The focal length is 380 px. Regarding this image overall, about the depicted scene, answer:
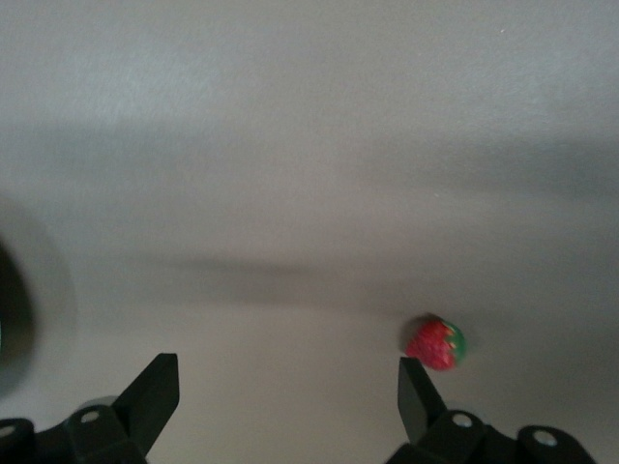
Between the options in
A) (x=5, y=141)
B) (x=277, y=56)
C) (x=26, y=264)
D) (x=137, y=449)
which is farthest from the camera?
(x=26, y=264)

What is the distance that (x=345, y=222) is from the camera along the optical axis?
0.24 metres

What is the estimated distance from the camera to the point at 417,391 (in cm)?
12.3

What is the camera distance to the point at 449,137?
8.75 inches

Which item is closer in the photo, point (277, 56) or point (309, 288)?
point (277, 56)

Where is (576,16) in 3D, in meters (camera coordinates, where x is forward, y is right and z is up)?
(0.200, 0.142, 0.117)

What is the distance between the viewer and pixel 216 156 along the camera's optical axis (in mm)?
235

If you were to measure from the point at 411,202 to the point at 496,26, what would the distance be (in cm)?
10.6

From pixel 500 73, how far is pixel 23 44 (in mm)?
282

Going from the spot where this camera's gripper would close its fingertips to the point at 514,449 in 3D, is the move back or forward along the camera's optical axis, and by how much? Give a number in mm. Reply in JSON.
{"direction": "back", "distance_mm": 65}

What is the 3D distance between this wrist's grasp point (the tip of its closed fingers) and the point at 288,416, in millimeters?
146

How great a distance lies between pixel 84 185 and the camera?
247mm

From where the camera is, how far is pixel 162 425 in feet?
0.44

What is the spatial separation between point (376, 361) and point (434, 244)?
0.10m

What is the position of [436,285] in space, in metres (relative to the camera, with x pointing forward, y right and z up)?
(0.249, 0.083, -0.033)

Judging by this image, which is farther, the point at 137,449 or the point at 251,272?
the point at 251,272

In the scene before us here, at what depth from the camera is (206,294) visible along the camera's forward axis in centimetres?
26.3

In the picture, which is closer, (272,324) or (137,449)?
(137,449)

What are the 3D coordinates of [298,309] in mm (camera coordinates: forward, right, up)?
(261, -10, -51)

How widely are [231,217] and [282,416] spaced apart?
160 mm

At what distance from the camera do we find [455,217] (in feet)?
0.77

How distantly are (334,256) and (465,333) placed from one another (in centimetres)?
10.6

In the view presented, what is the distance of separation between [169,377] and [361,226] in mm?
144

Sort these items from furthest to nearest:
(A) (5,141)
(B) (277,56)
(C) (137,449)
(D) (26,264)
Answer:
(D) (26,264)
(A) (5,141)
(B) (277,56)
(C) (137,449)

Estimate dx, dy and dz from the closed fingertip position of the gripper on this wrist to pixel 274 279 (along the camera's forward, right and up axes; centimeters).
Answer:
(9.2, -1.6, 3.2)

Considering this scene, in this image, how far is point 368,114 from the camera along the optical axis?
0.727 ft

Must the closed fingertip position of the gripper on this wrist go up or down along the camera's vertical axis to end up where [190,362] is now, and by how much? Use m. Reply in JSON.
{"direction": "down", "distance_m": 0.032}
